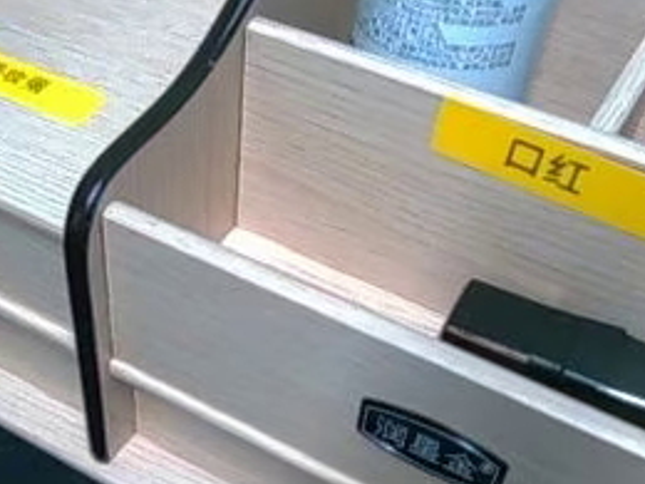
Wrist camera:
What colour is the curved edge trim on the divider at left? The trim is black.
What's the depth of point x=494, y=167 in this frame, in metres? 0.217 metres from the camera.
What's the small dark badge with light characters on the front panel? It looks like a brand nameplate.
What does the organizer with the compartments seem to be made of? Wood or wood-grain board
